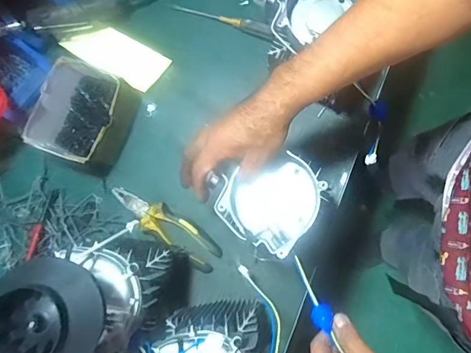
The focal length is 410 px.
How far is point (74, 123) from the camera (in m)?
0.622
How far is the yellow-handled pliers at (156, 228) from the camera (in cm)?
67.6
